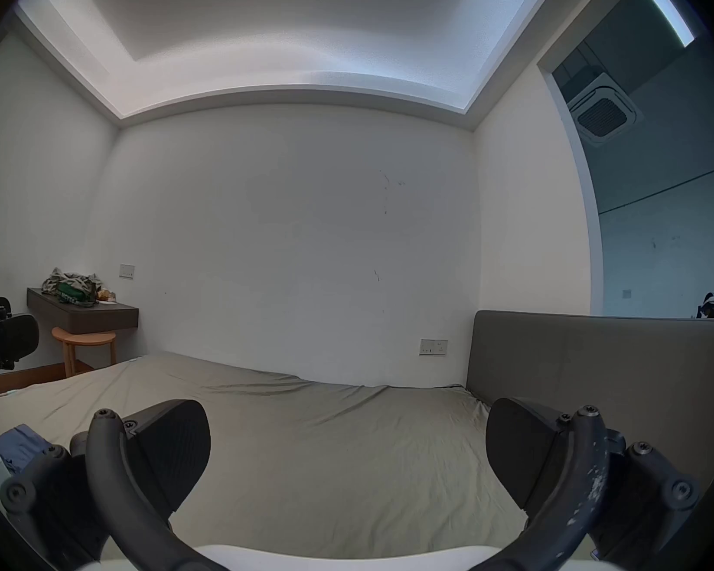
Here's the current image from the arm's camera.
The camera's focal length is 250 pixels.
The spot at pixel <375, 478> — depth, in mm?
554
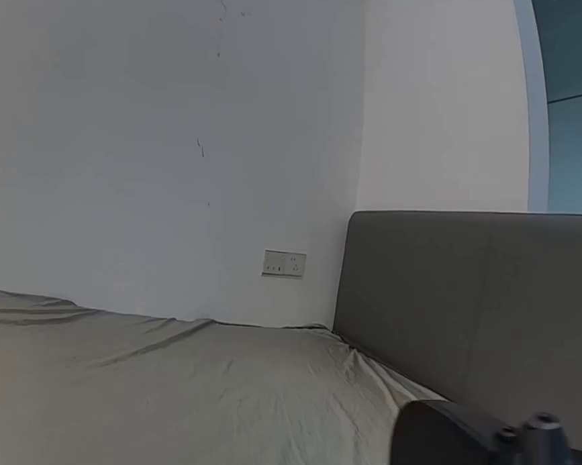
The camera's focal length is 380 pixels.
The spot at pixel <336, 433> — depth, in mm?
724
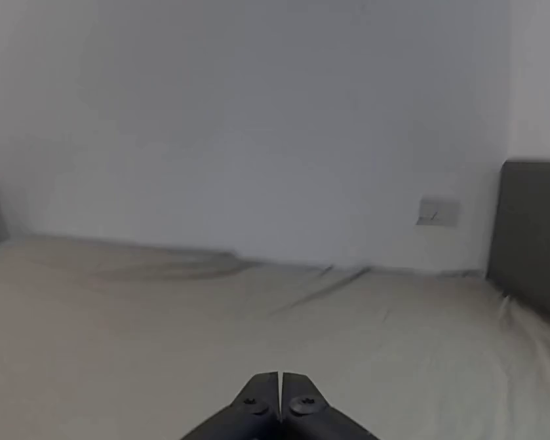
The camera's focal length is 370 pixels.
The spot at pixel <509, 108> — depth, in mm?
1300
